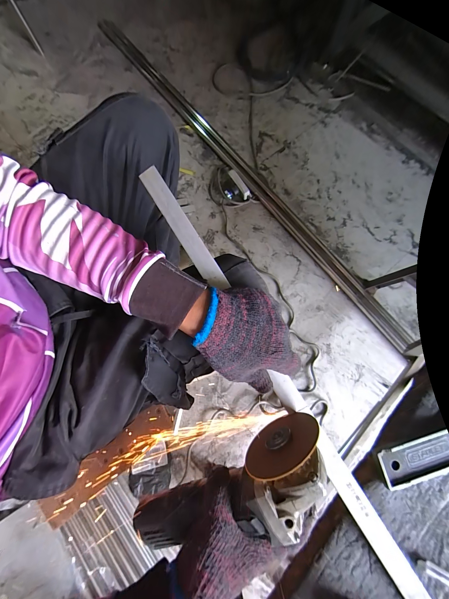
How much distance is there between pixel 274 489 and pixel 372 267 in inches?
30.42

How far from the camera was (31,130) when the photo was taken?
2.945 ft

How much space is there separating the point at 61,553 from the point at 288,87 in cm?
162.7

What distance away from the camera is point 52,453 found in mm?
270

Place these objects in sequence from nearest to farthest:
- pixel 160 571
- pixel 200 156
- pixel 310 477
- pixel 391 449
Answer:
1. pixel 310 477
2. pixel 160 571
3. pixel 391 449
4. pixel 200 156

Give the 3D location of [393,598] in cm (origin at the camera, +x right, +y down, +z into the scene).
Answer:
(19.9, 35.3, 27.8)

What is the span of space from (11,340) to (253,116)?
3.377 ft

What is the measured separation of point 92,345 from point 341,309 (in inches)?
28.25

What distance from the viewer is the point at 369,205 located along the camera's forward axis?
835mm

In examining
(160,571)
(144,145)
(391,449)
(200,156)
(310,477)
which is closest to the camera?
(310,477)

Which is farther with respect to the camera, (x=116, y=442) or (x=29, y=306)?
(x=116, y=442)

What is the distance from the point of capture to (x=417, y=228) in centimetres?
82.3

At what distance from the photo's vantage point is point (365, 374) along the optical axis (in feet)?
2.367

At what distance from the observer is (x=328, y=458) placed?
28.3 centimetres

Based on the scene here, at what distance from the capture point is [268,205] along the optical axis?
832mm

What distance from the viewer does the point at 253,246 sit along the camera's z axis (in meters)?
0.799

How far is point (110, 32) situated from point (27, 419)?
1519 mm

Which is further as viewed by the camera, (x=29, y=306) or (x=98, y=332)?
(x=98, y=332)

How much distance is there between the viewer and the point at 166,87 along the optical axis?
0.933 meters

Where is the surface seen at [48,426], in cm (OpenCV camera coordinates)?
(-20.2, 14.6, 27.1)

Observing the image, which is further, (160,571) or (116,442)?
(116,442)

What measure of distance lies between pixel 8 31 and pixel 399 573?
199.3cm

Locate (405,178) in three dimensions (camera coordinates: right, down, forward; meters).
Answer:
(0.662, -0.442, 0.864)
